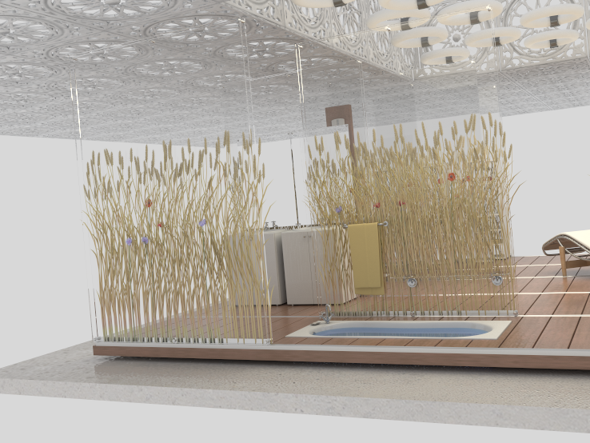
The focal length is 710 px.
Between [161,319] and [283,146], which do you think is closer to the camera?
[161,319]

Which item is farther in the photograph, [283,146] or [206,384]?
[283,146]

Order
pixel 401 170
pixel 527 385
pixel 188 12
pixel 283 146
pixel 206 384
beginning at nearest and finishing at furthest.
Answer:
1. pixel 527 385
2. pixel 206 384
3. pixel 188 12
4. pixel 401 170
5. pixel 283 146

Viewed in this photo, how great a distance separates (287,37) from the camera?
7.19m

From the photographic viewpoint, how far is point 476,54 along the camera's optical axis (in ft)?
19.7

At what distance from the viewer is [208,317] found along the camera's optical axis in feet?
19.1

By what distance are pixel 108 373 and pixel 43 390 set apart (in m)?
0.53

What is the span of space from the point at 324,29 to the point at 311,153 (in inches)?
72.3

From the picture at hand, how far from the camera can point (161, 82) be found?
5887 millimetres

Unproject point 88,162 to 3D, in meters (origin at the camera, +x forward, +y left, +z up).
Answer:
(6.28, 1.85, 0.53)

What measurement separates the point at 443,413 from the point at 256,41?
172 inches

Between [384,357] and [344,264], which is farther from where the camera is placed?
[344,264]

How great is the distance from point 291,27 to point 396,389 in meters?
3.86

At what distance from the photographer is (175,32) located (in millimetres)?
5801

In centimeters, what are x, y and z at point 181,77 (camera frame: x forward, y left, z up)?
(580, 94, 119)

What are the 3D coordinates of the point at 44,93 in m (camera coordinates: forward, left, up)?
(8.98, 3.24, 1.66)

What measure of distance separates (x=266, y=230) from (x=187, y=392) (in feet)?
10.8

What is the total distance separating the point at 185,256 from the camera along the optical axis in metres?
5.89

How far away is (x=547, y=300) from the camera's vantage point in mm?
6709

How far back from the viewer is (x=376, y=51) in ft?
20.9

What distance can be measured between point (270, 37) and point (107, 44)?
1625mm

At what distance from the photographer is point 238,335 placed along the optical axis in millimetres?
5714

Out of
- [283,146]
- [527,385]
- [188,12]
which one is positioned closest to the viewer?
[527,385]
